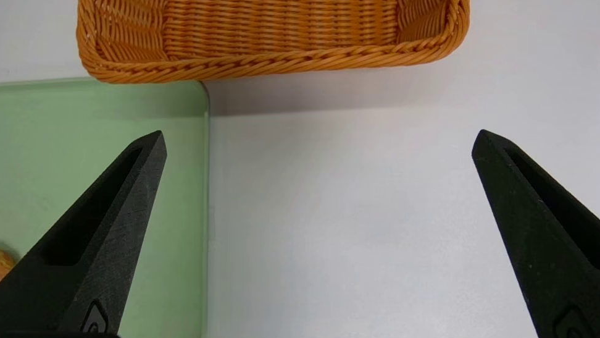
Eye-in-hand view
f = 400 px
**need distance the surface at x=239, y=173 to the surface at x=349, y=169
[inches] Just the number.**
4.0

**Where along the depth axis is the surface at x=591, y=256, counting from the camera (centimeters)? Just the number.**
8.3

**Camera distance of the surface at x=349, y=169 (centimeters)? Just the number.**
36.3

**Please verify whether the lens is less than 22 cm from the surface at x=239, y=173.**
Nope.

